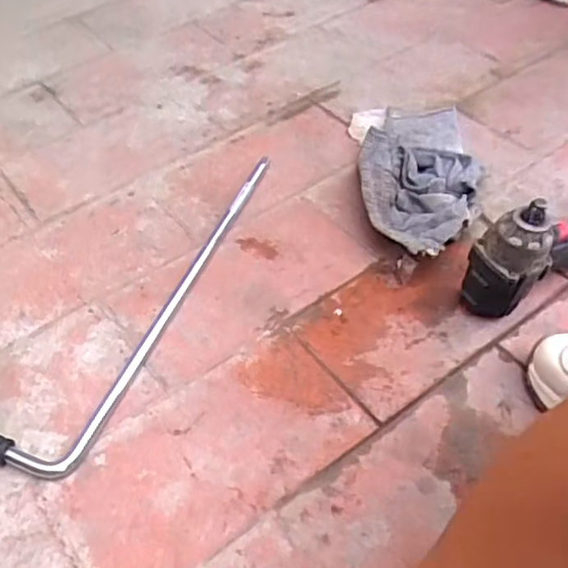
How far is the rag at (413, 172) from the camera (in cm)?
80.0
